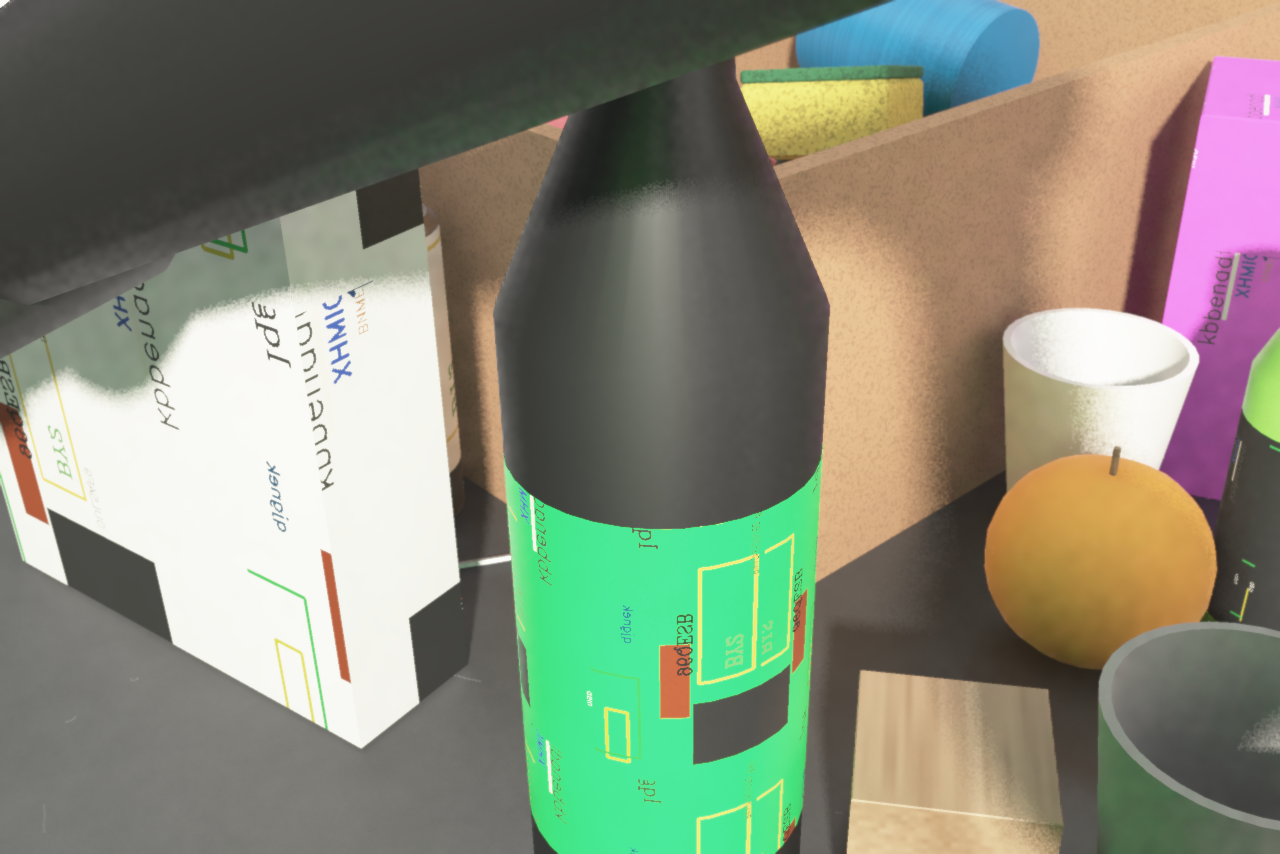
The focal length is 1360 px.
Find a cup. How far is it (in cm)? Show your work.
Location: (1086, 409)
Opposite edges: (1005, 401), (1185, 396)
Span in pixels = √((1185 - 1005)² + (401 - 396)²) = 180 px
True span ≈ 6.5 cm
Distance from the camera = focal length × true span / span in pixels = 1360 × 6.5 / 180 = 49.1 cm
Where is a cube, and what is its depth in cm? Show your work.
Location: (952, 768)
Opposite edges: (853, 761), (1057, 776)
Span in pixels = √((1057 - 853)² + (776 - 761)²) = 205 px
True span ≈ 5.3 cm
Distance from the camera = focal length × true span / span in pixels = 1360 × 5.3 / 205 = 35.2 cm
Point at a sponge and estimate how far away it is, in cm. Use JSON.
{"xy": [829, 104], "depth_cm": 59.7}
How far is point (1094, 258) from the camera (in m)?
0.587
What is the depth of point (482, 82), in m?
0.158
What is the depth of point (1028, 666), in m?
0.484
